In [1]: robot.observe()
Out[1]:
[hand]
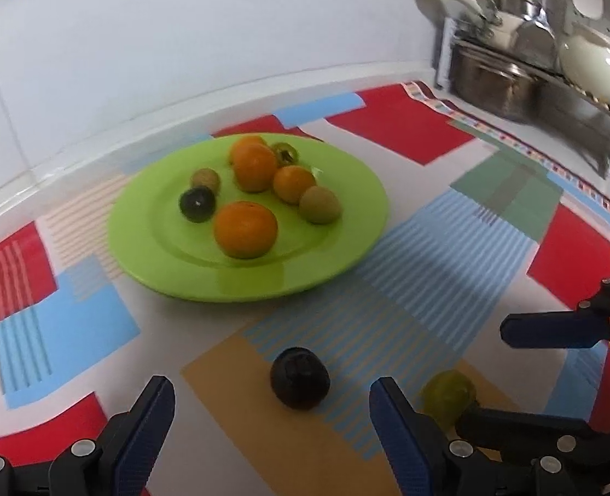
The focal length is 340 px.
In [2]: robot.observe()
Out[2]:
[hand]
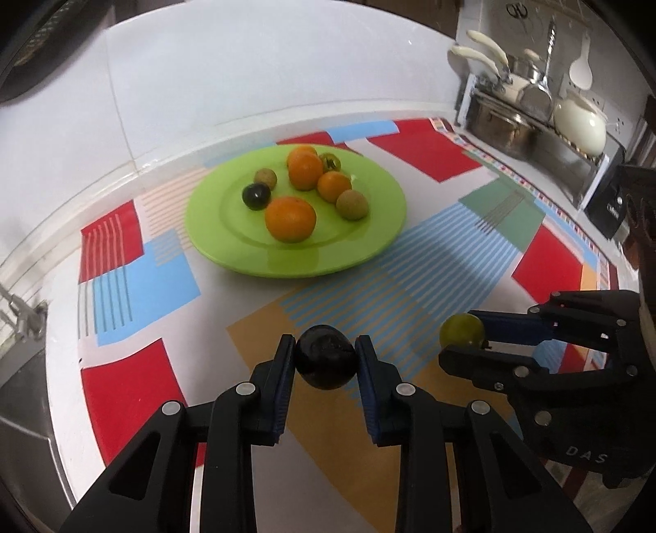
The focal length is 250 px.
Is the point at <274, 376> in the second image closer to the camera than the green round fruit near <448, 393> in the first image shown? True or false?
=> True
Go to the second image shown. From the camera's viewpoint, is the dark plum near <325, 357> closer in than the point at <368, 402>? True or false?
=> False
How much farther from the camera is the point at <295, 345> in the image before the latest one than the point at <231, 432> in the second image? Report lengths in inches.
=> 4.8 inches
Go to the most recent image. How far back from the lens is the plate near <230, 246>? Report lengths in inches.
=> 7.5 inches
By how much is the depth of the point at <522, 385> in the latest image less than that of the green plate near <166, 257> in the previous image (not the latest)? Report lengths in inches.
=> 5.5 inches
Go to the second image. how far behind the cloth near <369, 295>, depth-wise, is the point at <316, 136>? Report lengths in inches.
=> 5.7 inches
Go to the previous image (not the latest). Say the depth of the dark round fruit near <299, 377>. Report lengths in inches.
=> 5.6 inches
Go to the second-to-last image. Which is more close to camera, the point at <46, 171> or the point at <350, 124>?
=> The point at <46, 171>
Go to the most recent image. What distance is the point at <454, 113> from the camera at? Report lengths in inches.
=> 19.4 inches
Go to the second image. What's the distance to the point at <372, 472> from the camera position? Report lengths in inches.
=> 4.4 inches
